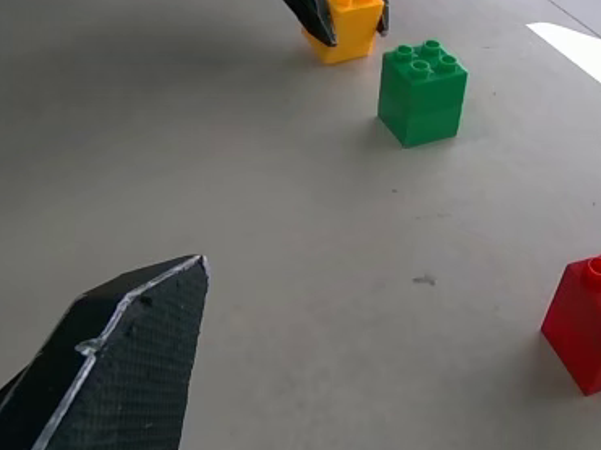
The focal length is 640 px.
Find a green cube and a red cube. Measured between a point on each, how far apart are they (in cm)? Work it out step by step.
Green cube: at (423, 80), depth ≈ 28.8 cm
Red cube: at (600, 327), depth ≈ 20.2 cm
Difference in the image plane ≈ 10.8 cm
Depth difference = 28.8 - 20.2 = 8.6 cm
Total distance = √(difference in the image plane² + depth difference²) = √(10.8² + 8.6²) = 13.8 cm
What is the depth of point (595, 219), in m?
0.28
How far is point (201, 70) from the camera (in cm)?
34.1
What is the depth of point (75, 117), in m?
0.30
